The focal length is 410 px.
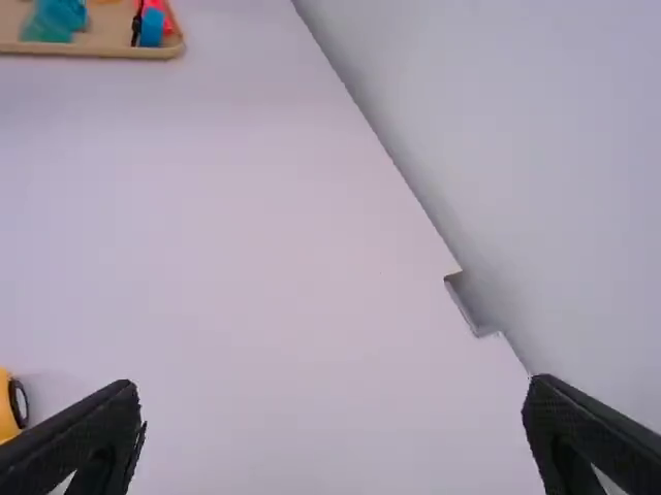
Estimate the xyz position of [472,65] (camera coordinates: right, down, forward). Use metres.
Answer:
(0.135, -0.180, 0.387)

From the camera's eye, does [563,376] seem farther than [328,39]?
No

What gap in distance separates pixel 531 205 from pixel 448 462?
0.732 feet

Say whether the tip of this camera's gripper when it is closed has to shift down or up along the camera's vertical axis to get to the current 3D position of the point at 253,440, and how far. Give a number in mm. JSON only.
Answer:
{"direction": "down", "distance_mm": 86}

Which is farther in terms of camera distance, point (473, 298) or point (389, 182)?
point (389, 182)

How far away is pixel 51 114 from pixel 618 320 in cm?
50.0

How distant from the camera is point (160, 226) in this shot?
1.064ft

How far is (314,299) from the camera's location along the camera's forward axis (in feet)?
1.083

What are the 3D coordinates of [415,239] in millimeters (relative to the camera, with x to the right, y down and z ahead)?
(84, -13, 406)

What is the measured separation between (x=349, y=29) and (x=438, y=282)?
375 millimetres

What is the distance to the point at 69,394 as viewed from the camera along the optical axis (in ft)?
0.788

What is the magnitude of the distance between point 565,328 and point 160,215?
353mm

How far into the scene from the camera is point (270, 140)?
422 millimetres

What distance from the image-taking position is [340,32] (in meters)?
0.561

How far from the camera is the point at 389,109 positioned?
1.628ft

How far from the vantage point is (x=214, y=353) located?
0.921 feet

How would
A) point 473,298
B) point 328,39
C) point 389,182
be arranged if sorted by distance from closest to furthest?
point 473,298
point 389,182
point 328,39

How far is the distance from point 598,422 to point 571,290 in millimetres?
305

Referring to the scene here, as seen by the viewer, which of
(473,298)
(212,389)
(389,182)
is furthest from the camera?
(389,182)

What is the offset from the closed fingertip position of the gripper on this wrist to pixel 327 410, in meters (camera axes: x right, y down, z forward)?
(-0.003, 0.076, 0.187)

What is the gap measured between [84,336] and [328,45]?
0.510m

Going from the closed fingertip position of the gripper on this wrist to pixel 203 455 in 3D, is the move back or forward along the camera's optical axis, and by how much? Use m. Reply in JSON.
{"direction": "forward", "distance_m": 0.149}

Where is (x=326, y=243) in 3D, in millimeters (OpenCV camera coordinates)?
(-4, -8, 368)

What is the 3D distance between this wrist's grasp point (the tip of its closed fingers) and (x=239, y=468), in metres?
0.188

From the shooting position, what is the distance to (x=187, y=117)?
40.4cm

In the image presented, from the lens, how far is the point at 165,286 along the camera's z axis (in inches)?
11.71

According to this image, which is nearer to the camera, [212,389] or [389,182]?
[212,389]
